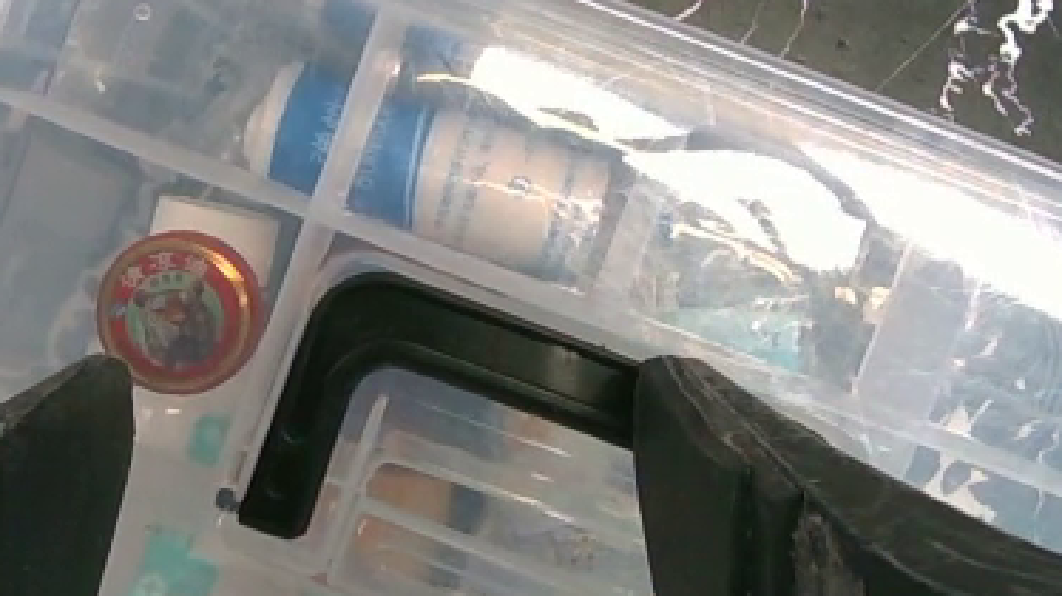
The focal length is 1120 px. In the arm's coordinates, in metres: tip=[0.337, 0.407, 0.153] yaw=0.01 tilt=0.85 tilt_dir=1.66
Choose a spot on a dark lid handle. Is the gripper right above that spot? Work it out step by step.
Dark lid handle: at (441, 344)
Going straight down, the gripper lands at: (384, 374)
Gap right in the image ≈ 0.008 m
Gap up in the image ≈ 0.005 m
Image right, in the arm's axes = (cos(yaw), sin(yaw)) = (cos(0.01), sin(0.01)) = (1.000, 0.010)
Image up, in the arm's axes = (-sin(yaw), cos(yaw)) = (-0.010, 1.000)
Move = gap right × image right + gap up × image up = 0.008 × (1.000, 0.010) + 0.005 × (-0.010, 1.000) = (0.008, 0.005) m
Target = tip + move = (0.337, 0.407) + (0.008, 0.005) = (0.345, 0.412) m
Length of the move = √(0.008² + 0.005²) = 0.009 m
Lined up (within 0.02 m)? 0.009 < 0.02, so yes
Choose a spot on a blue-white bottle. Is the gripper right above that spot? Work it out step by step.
Blue-white bottle: at (441, 160)
Going straight down, the gripper lands at: (384, 374)
Gap right in the image ≈ 0.008 m
Gap up in the image ≈ 0.030 m
Image right, in the arm's axes = (cos(yaw), sin(yaw)) = (cos(0.01), sin(0.01)) = (1.000, 0.010)
Image up, in the arm's axes = (-sin(yaw), cos(yaw)) = (-0.010, 1.000)
Move = gap right × image right + gap up × image up = 0.008 × (1.000, 0.010) + 0.030 × (-0.010, 1.000) = (0.008, 0.030) m
Target = tip + move = (0.337, 0.407) + (0.008, 0.030) = (0.345, 0.437) m
Length of the move = √(0.008² + 0.030²) = 0.031 m
Lined up (within 0.02 m)? 0.031 ≥ 0.02, so no
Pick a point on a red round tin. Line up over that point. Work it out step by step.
Red round tin: at (180, 310)
Going straight down, the gripper lands at: (384, 374)
Gap right in the image ≈ -0.034 m
Gap up in the image ≈ 0.007 m
Image right, in the arm's axes = (cos(yaw), sin(yaw)) = (cos(0.01), sin(0.01)) = (1.000, 0.010)
Image up, in the arm's axes = (-sin(yaw), cos(yaw)) = (-0.010, 1.000)
Move = gap right × image right + gap up × image up = -0.034 × (1.000, 0.010) + 0.007 × (-0.010, 1.000) = (-0.034, 0.007) m
Target = tip + move = (0.337, 0.407) + (-0.034, 0.007) = (0.303, 0.414) m
Length of the move = √((-0.034)² + 0.007²) = 0.035 m
Lined up before moving (within 0.02 m)? 0.035 ≥ 0.02, so no
